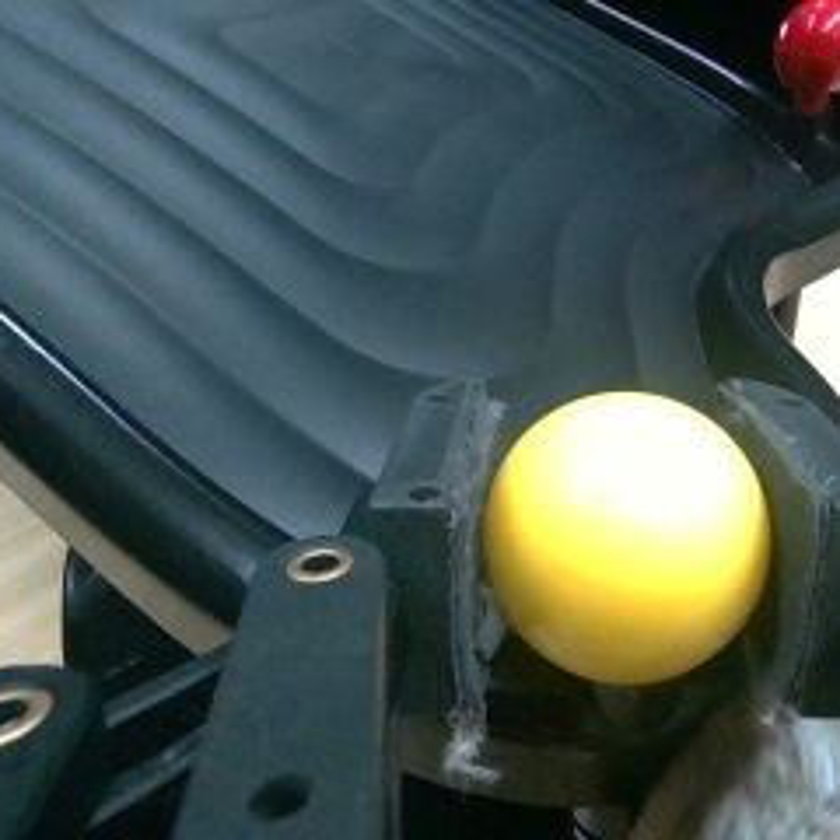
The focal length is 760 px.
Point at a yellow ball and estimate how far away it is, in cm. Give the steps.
Pixel: (624, 516)
Edge pixels: (626, 393), (626, 684)
Span in the image = 684 - 393 = 291 px
True span: about 3.4 cm
Depth = focal length * true span / span in the image = 760 * 3.4 / 291 = 8.9 cm
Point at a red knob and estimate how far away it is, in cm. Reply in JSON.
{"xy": [820, 47], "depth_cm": 32.4}
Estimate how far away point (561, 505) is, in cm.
8.3
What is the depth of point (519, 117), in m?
0.262
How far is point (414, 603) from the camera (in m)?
0.077
